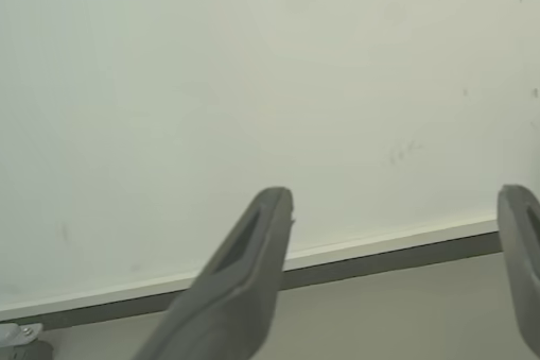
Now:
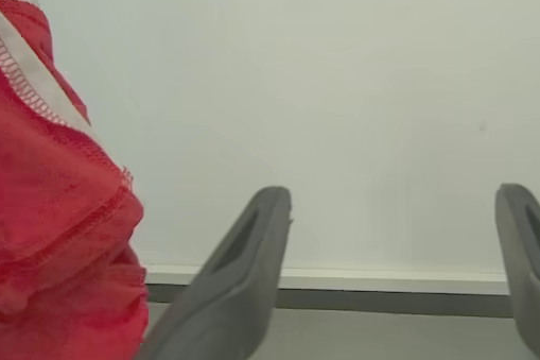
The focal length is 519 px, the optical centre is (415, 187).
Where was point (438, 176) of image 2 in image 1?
[432, 141]
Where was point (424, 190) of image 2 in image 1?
[423, 155]
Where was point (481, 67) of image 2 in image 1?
[446, 43]
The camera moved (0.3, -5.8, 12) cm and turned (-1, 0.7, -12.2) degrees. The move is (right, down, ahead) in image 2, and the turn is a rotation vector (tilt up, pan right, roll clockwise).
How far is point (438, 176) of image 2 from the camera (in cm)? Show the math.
Match in image 1: (432, 141)
Lens distortion: small
Without the rotation = (432, 141) rotated by (1, -0.7, 12.2) degrees = (436, 136)
Parallax in y = 136 - 176 = -40 px
Pixels from centre = 136 - 187 = -51 px
Depth = (focal length · move down - pixels from centre · move ahead) / parallax = (519 · (-5.8) - (-51) · 12) / (-40) = (-3010.2 - (-612)) / (-40) = -2398.2 / (-40) = 60.0 cm
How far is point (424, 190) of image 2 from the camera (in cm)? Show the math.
Match in image 1: (423, 155)
Lens distortion: small
Without the rotation = (423, 155) rotated by (1, -0.7, 12.2) degrees = (424, 148)
Parallax in y = 148 - 190 = -42 px
Pixels from centre = 148 - 187 = -39 px
Depth = (focal length · move down - pixels from centre · move ahead) / parallax = (519 · (-5.8) - (-39) · 12) / (-42) = (-3010.2 - (-468)) / (-42) = -2542.2 / (-42) = 60.5 cm
